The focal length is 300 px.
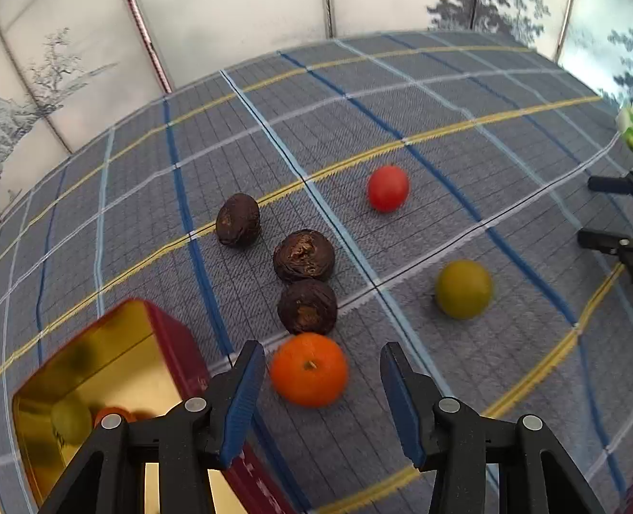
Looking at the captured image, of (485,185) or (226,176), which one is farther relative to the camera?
(226,176)

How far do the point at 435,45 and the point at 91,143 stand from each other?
633mm

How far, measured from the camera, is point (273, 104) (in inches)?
12.49

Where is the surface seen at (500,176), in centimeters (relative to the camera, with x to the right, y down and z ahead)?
(17.1, -7.8, 22.9)

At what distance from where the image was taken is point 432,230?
205mm

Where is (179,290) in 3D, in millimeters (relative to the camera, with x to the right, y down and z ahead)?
(-101, 23, 200)

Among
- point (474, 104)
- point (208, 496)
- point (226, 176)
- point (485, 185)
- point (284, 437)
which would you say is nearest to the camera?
point (208, 496)

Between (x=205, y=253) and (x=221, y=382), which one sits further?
(x=205, y=253)

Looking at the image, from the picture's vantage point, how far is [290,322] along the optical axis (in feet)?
0.527

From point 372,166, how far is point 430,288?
0.118 meters

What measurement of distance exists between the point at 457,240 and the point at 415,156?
3.65 inches

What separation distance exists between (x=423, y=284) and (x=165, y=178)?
0.262 metres

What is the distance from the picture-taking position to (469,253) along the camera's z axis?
0.628 feet

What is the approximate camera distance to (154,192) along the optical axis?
26.1 cm

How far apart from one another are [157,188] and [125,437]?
26.1 cm

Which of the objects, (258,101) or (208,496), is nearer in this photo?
(208,496)

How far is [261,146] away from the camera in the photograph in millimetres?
274

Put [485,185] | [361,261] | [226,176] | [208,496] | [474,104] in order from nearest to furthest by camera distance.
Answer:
[208,496]
[361,261]
[485,185]
[226,176]
[474,104]

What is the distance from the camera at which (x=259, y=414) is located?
152 mm

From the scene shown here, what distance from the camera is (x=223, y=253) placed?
213 millimetres

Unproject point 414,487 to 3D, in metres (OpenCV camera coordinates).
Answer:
(0.055, 0.127, 0.120)

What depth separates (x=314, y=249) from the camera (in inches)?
7.04

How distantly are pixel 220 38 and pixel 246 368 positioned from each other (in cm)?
81.8
